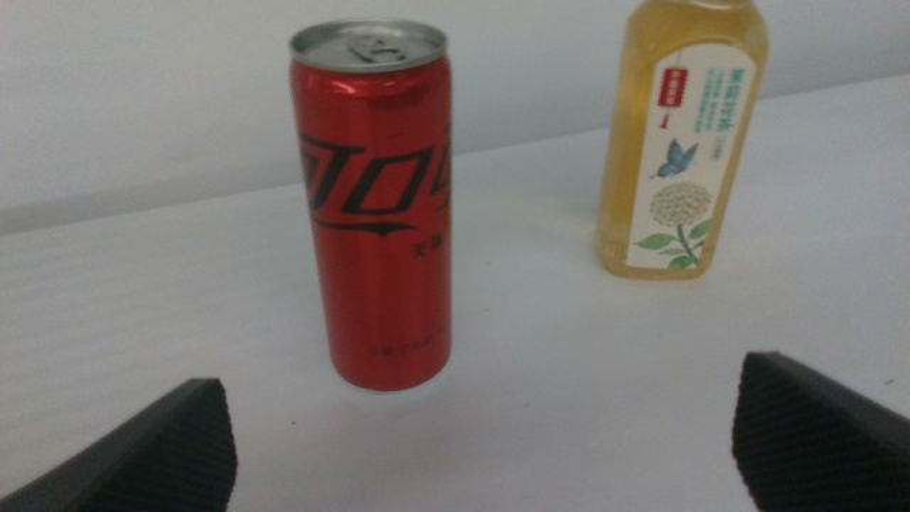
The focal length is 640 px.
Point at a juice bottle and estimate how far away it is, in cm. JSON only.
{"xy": [678, 142], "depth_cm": 30.2}
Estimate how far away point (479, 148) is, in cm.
55.0
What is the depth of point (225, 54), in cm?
44.3
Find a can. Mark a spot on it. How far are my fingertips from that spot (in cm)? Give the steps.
Where the fingertips would meet: at (481, 413), depth ≈ 11.9 cm
Can: at (377, 212), depth ≈ 23.1 cm
Ahead = object depth - fingertip depth = 23.1 - 11.9 = 11.2 cm
Right of the fingertips ≈ -3.4 cm
Down from the fingertips ≈ -4.5 cm
Total distance = √(ahead² + right² + down²) = √(11.2² + (-3.4)² + (-4.5)²) = 12.5 cm
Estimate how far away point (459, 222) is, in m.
0.411
